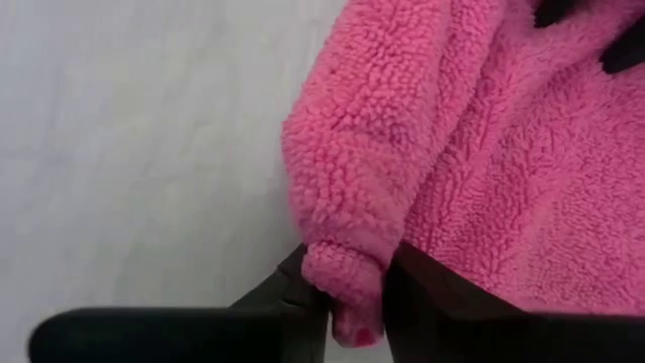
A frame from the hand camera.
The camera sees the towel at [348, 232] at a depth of 7.7 centimetres.
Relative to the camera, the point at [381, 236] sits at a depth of 8.0 centimetres.
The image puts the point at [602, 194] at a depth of 13.6 centimetres.
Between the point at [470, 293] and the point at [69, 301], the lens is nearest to the point at [470, 293].
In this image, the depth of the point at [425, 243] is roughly 11.8 centimetres.
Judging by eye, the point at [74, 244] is 10.5 centimetres from the camera.
